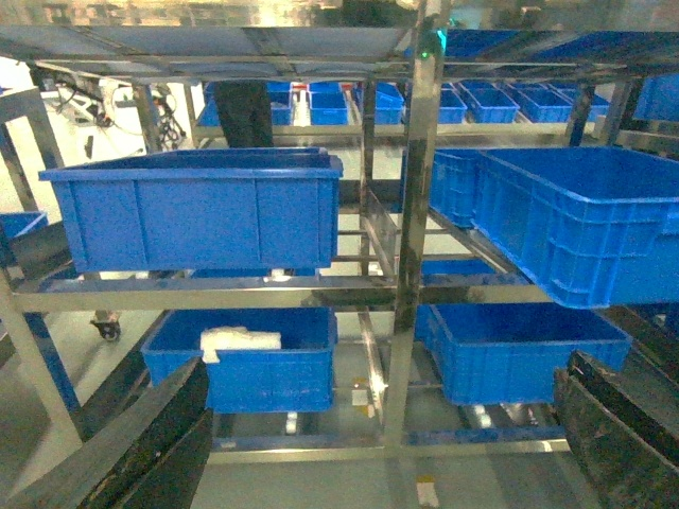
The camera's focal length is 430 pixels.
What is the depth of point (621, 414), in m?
0.081
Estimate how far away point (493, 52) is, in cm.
73.9
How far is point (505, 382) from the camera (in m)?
1.002
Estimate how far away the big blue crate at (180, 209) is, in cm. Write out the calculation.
Physical size ≈ 44.8 cm
Edges: (61, 212), (337, 207)
Size in pixels = √((337 − 61)² + (212 − 207)²) = 276 px
Distance = focal length × physical size / size in pixels = 430 × 44.8 / 276 = 69.8 cm
